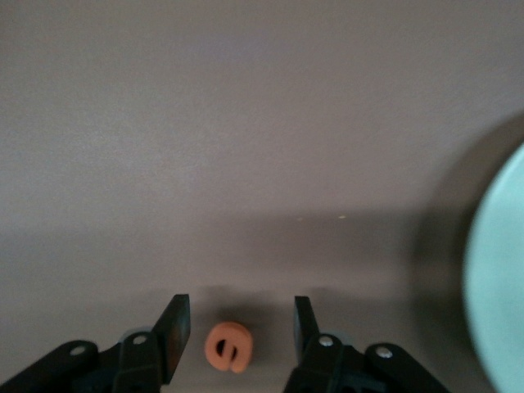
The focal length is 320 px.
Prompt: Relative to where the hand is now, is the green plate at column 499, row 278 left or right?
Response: right

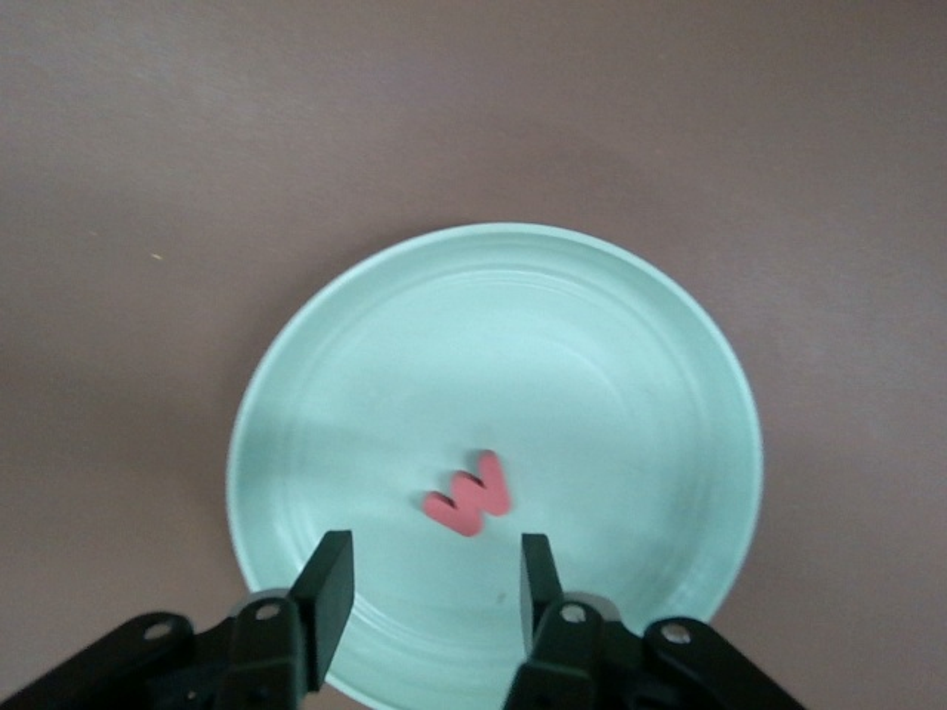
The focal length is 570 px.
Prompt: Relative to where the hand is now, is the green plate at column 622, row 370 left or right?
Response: right

